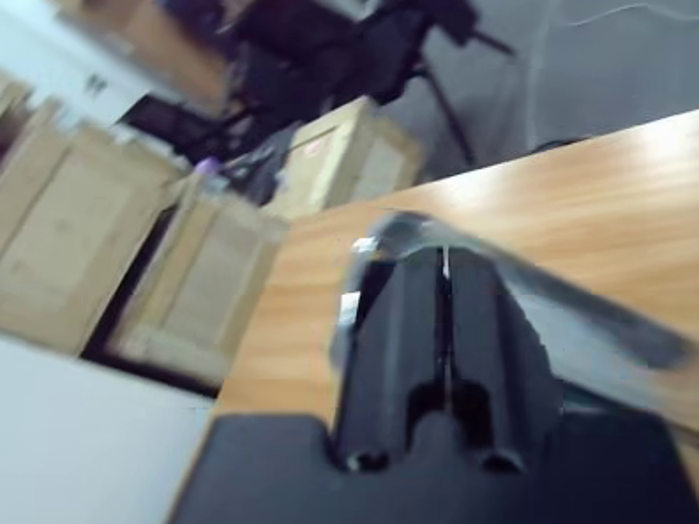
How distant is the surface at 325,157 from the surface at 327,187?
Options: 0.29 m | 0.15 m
0.15 m
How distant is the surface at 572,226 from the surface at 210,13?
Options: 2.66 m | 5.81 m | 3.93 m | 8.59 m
3.93 m
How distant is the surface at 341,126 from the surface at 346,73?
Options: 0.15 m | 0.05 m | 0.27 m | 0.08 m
0.27 m
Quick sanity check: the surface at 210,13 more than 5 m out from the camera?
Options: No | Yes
No
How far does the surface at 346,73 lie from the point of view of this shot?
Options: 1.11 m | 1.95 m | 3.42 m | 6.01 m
1.95 m
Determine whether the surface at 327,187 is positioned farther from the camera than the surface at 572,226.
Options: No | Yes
Yes
